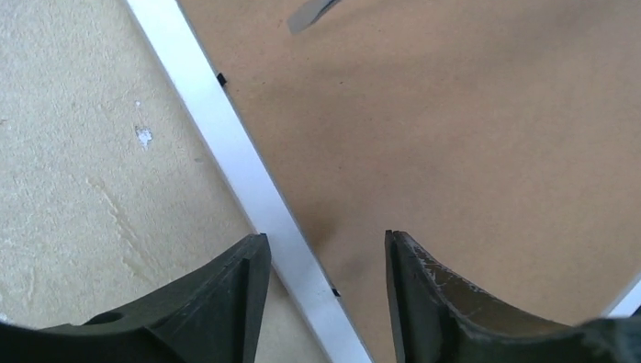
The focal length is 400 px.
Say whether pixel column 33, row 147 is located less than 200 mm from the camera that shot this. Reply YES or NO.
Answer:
YES
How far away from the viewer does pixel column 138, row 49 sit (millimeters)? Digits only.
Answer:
155
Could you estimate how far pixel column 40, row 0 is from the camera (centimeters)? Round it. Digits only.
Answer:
14
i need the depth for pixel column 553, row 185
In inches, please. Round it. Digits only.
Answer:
9
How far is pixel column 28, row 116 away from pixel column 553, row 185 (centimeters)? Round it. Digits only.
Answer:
26
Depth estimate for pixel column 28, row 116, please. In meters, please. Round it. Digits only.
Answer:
0.14
